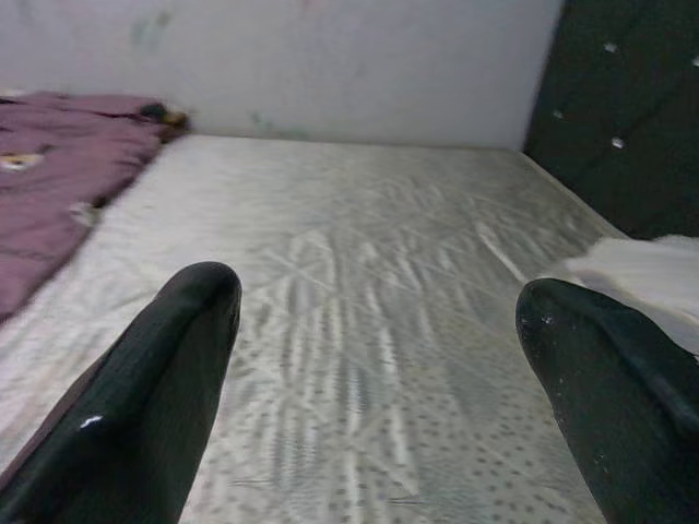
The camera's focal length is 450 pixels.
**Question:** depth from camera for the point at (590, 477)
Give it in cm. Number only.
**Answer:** 7.8

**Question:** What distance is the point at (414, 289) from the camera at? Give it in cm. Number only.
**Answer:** 72.8

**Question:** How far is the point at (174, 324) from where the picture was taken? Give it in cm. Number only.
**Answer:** 7.3

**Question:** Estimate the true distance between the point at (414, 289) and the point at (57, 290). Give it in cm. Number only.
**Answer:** 54.2

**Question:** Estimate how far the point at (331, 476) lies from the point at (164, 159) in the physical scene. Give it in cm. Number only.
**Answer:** 93.3

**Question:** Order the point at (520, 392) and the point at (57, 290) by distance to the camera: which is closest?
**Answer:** point at (520, 392)

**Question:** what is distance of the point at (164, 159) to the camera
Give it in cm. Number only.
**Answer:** 111.0

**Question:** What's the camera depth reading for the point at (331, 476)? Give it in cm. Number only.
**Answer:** 44.2

